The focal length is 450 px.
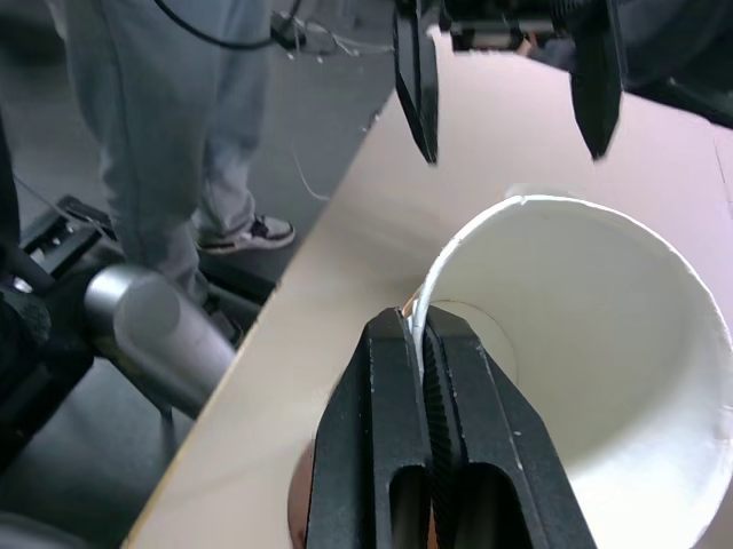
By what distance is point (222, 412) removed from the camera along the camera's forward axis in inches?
10.54

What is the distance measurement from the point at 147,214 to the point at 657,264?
31.32 inches

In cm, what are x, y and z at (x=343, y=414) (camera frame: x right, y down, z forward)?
(-0.3, 2.0, 6.5)

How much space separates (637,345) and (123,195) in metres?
0.766

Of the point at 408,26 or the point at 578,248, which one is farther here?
the point at 408,26

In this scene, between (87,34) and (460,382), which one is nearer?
(460,382)

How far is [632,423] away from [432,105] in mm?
134

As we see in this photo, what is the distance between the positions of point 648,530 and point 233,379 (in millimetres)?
235

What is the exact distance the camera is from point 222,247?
125.7 centimetres

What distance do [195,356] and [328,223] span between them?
8.31 inches

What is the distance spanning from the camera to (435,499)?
0.065 m

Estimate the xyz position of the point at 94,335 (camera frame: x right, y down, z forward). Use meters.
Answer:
(-0.238, 0.052, 0.398)

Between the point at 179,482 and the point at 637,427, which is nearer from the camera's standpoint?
the point at 637,427

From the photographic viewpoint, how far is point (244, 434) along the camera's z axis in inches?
10.34

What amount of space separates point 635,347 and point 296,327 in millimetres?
227

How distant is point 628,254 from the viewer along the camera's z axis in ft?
0.328

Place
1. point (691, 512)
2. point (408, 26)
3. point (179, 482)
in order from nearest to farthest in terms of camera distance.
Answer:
point (691, 512), point (408, 26), point (179, 482)

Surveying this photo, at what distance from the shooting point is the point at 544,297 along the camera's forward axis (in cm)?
12.6

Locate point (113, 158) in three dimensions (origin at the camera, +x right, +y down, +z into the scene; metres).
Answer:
(-0.362, -0.172, 0.651)

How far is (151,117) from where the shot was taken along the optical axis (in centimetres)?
59.8

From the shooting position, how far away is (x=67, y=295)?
1.294 ft

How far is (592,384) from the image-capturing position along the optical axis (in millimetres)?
120

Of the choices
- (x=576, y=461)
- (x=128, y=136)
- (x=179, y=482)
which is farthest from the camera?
(x=128, y=136)
